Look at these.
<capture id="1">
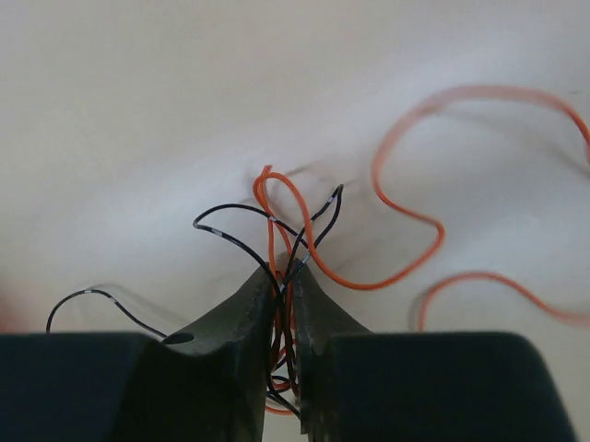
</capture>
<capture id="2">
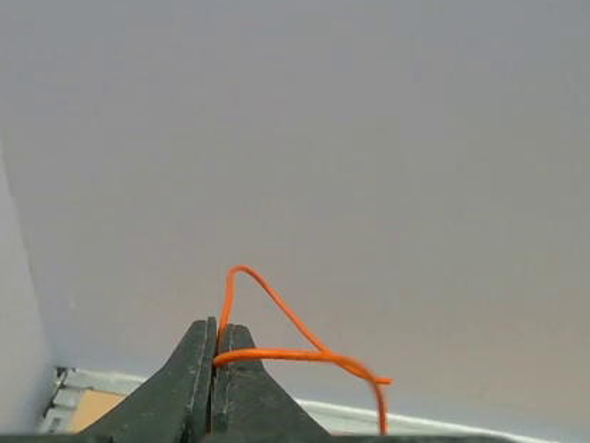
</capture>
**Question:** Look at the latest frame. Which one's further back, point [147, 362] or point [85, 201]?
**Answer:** Point [147, 362]

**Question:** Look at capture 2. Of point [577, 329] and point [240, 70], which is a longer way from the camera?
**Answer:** Point [577, 329]

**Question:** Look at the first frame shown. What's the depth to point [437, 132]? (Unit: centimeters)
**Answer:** 14.0 cm

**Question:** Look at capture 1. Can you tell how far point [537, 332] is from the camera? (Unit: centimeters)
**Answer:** 14.8 cm

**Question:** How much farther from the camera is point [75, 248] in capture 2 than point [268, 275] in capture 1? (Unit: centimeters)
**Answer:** 43.9 cm

